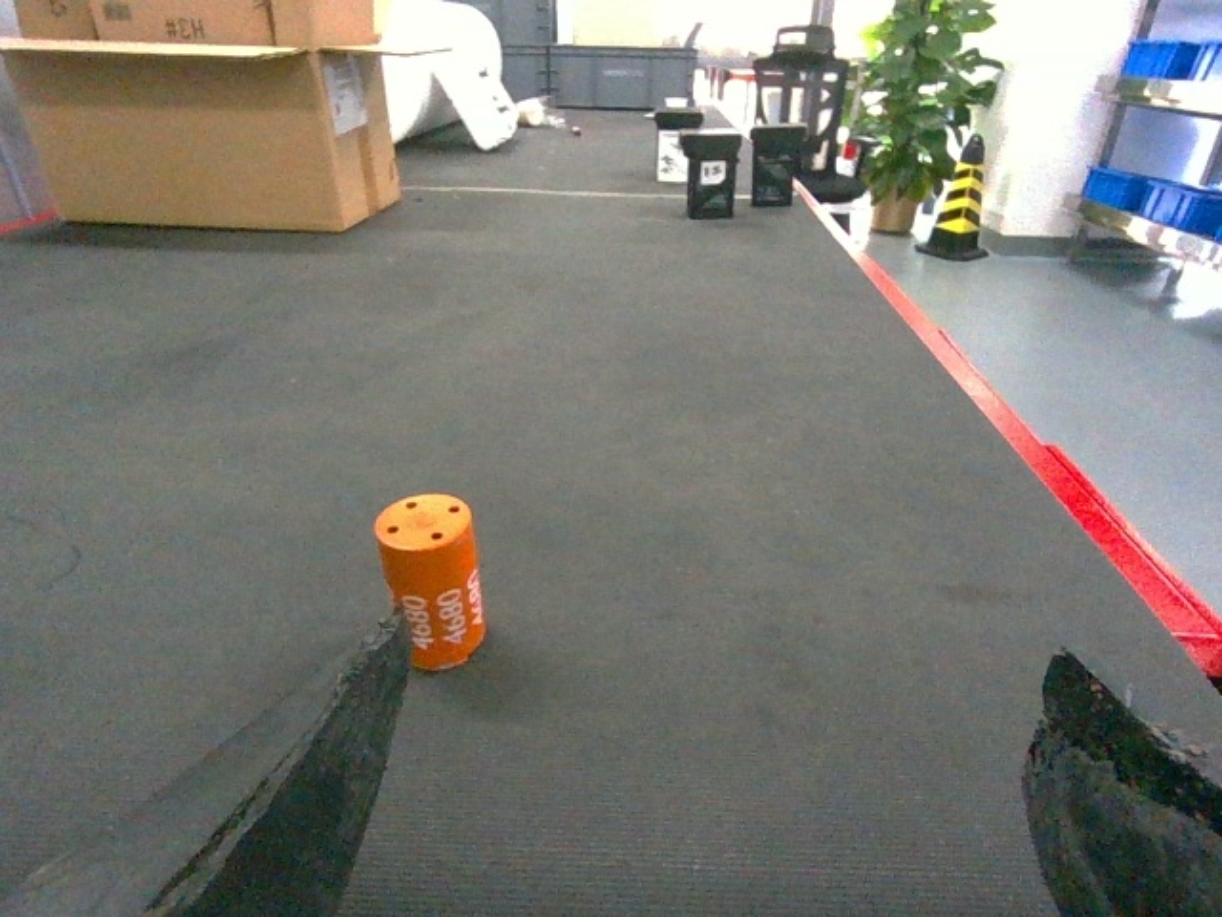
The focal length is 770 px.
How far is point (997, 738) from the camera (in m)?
0.356
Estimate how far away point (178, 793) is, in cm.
7.0
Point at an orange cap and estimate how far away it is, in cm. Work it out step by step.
Location: (434, 579)
Endpoints: (417, 494), (452, 667)
Size in pixels = √((452 − 417)² + (667 − 494)²) = 177 px
True size ≈ 8.8 cm
Depth = focal length × true size ÷ size in pixels = 770 × 8.8 ÷ 177 = 38.3 cm
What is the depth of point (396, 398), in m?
0.663
